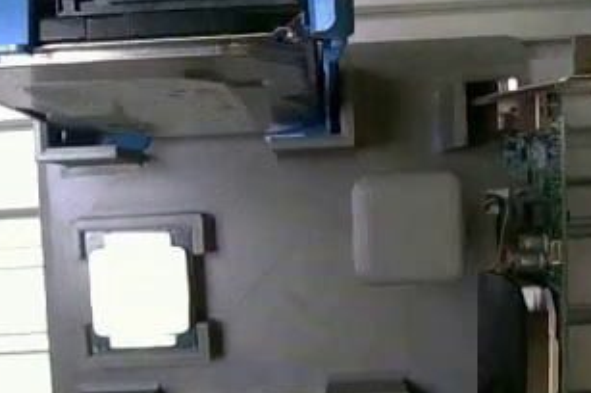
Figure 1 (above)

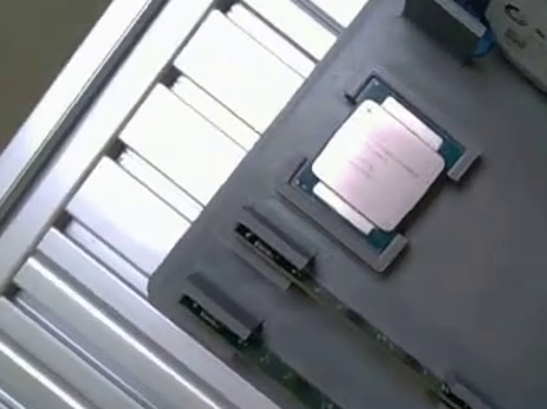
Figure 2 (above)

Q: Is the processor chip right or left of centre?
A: Right.
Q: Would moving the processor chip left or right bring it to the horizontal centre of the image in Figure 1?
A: Right.
